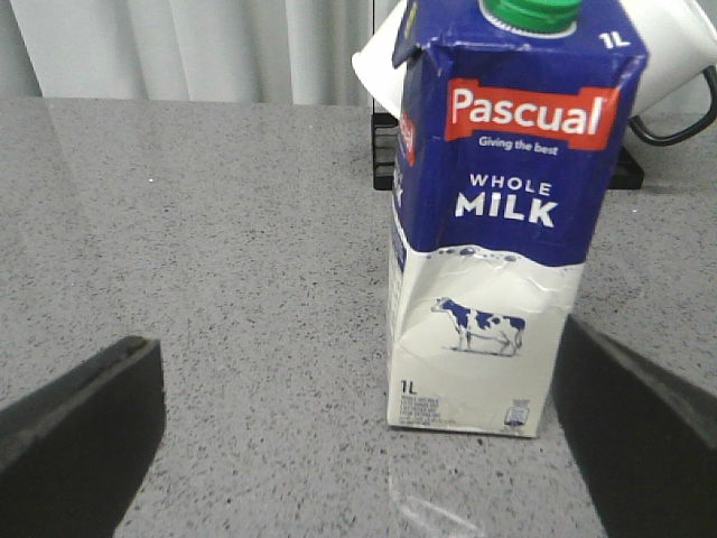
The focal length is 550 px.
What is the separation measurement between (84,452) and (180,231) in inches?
14.31

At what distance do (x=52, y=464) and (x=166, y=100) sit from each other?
0.62 m

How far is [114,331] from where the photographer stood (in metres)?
0.34

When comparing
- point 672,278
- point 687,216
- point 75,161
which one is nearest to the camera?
point 672,278

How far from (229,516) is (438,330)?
125 millimetres

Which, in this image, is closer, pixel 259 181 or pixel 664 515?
pixel 664 515

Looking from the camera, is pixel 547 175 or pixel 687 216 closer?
pixel 547 175

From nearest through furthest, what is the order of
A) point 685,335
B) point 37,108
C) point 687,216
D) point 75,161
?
point 685,335 < point 687,216 < point 75,161 < point 37,108

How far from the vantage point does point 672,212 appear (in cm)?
43.6

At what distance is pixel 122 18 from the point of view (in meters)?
0.59

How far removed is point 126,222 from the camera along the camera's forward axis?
43.1 cm

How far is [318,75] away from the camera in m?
0.60

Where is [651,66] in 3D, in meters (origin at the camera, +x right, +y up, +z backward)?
(0.197, 0.120, -0.374)

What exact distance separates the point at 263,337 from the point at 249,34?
386 millimetres

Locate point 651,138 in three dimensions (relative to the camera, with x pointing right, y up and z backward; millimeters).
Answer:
(221, 80, -418)

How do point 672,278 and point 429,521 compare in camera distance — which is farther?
point 672,278

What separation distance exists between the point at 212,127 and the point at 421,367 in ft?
1.34

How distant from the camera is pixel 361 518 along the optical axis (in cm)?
24.4

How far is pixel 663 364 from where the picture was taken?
12.29 inches

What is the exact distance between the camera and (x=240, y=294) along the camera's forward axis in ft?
1.19

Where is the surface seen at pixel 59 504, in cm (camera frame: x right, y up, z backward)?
(-3.7, -3.2, -6.9)

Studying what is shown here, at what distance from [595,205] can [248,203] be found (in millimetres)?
314

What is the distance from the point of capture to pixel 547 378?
0.24 m
